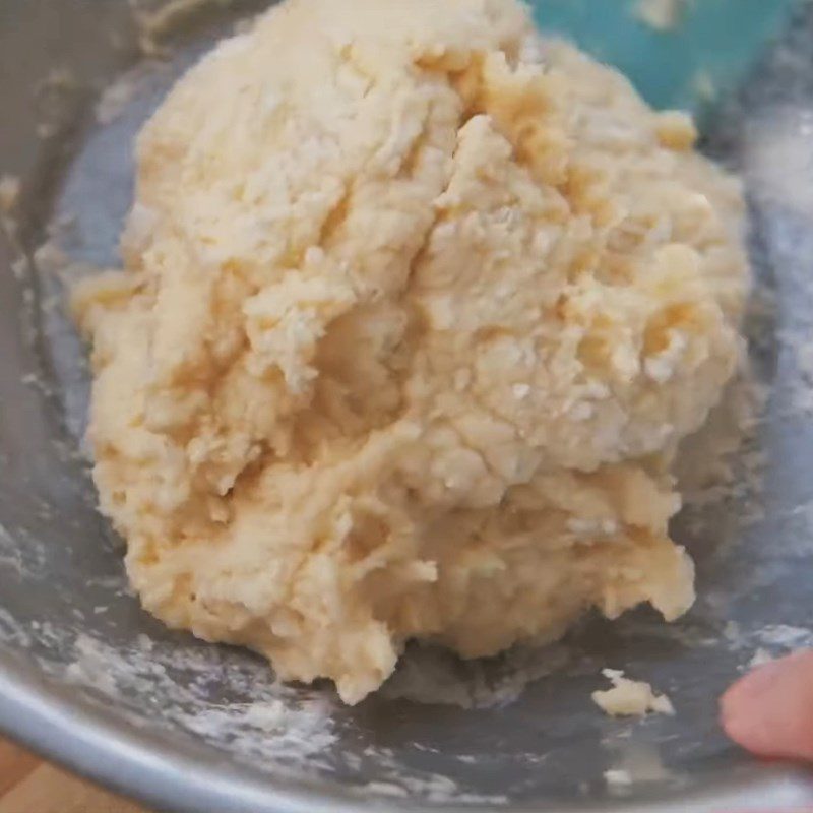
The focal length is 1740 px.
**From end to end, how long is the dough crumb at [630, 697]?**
1.7 cm

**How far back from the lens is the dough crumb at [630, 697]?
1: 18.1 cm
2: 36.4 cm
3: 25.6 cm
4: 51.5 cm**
2

